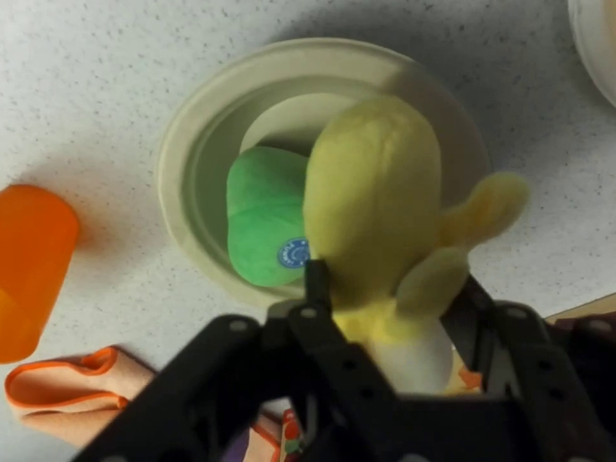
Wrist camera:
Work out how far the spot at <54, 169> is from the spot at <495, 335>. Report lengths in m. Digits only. 0.246
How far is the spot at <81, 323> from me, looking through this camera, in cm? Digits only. 34.7
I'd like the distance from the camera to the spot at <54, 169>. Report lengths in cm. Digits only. 26.2
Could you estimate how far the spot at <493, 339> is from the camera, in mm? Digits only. 120
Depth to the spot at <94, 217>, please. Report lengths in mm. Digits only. 282
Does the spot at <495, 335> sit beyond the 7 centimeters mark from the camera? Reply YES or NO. YES.
